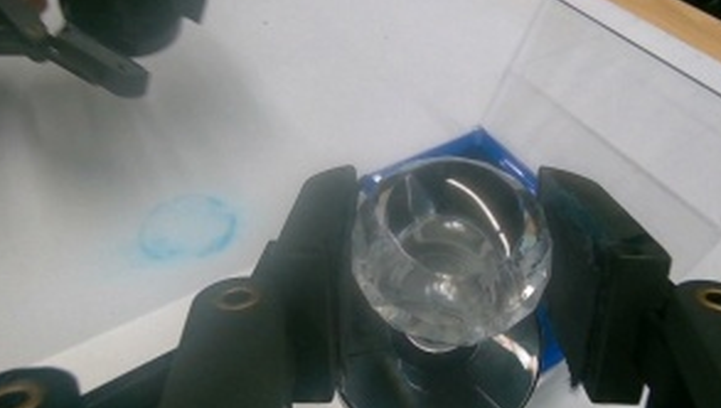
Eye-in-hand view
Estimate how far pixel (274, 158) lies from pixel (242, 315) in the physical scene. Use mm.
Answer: 253 mm
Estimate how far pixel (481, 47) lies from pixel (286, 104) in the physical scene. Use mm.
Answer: 155 mm
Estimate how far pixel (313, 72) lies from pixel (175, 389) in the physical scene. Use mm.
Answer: 337 mm
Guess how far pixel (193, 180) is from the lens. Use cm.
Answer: 30.8 cm
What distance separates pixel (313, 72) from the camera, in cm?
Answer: 37.7 cm
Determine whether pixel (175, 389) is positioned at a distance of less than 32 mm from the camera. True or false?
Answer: False
